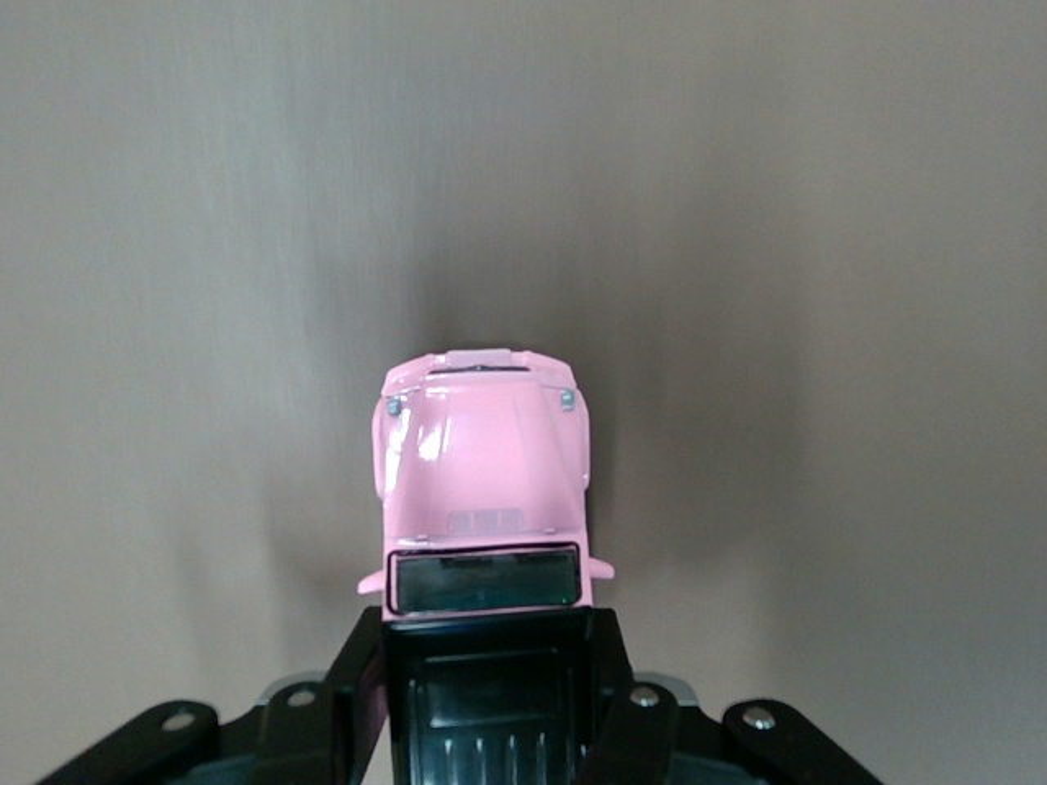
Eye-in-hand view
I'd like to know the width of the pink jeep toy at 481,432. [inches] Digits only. 2.0
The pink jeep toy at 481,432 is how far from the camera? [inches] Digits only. 5.8
